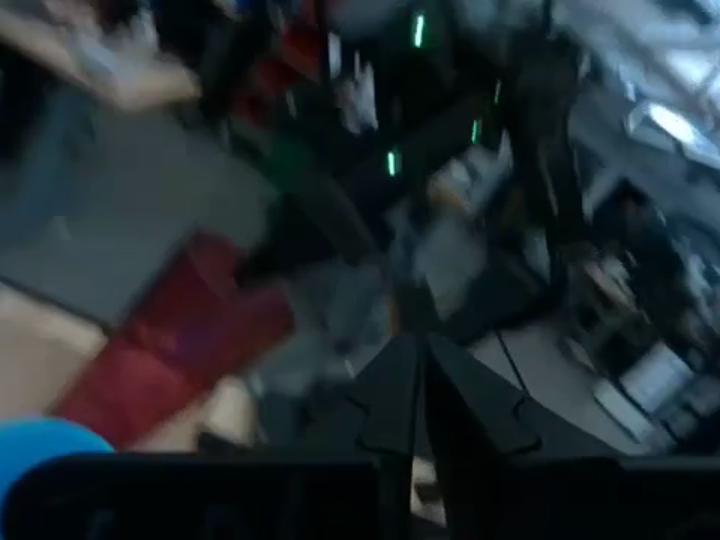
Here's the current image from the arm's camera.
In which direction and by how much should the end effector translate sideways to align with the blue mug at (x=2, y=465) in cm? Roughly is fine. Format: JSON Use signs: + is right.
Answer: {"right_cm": -19}
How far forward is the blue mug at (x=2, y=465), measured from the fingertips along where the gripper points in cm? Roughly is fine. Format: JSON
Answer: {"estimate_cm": 8}
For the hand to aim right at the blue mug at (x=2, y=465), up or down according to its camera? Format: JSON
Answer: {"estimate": "down"}
